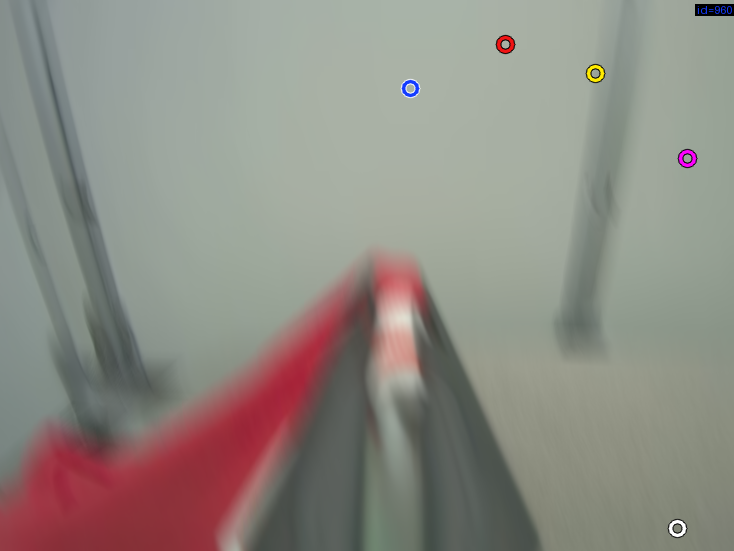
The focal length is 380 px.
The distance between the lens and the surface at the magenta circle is 597 mm.
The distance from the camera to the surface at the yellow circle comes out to 570 mm.
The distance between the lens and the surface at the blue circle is 616 mm.
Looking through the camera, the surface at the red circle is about 573 mm away.
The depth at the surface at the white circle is 228 mm.
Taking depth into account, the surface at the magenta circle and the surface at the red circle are 368 mm apart.
